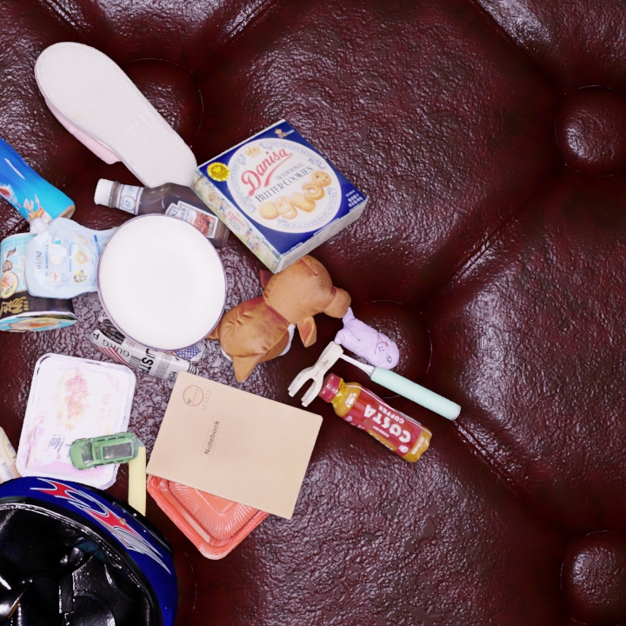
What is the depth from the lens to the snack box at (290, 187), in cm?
112.3
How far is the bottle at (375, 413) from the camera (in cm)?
117.2
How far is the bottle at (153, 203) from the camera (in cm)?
113.9
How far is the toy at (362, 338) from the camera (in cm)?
118.2
